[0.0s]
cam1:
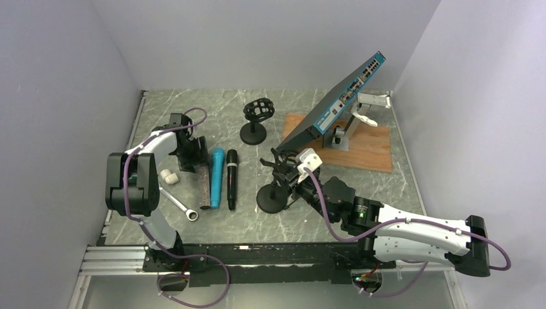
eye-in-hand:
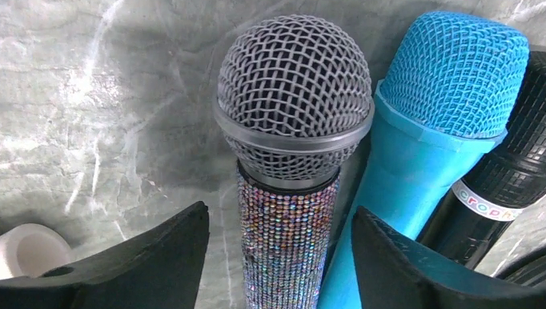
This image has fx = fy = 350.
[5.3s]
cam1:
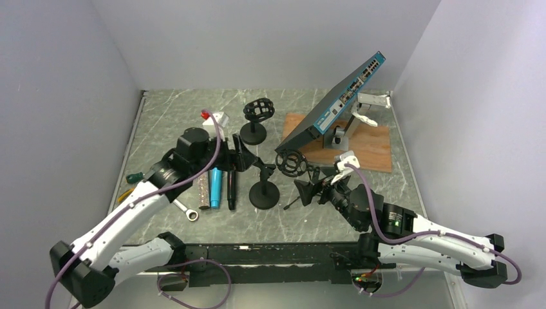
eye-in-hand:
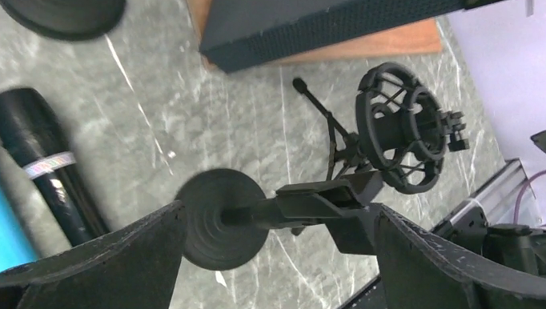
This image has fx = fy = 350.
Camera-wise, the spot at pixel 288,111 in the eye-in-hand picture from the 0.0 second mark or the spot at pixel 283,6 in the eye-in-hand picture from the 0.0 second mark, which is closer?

spot at pixel 288,111 in the eye-in-hand picture from the 0.0 second mark

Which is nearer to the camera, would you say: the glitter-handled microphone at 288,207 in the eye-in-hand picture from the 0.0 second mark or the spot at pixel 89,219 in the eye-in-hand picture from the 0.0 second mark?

glitter-handled microphone at 288,207 in the eye-in-hand picture from the 0.0 second mark

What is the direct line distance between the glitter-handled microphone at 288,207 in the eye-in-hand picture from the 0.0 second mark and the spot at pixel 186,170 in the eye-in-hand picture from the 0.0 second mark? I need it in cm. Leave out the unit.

5.9

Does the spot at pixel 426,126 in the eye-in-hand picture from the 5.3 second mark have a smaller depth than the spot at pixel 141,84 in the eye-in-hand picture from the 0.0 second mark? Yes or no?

No.

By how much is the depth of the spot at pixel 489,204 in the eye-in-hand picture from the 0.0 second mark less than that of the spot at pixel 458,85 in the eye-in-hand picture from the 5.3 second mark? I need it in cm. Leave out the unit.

47.8

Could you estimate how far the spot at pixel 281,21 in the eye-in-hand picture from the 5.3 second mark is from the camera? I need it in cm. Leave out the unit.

30.1

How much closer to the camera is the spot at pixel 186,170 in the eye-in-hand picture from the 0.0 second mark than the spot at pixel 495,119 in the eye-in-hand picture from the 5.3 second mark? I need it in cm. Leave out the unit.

52.6

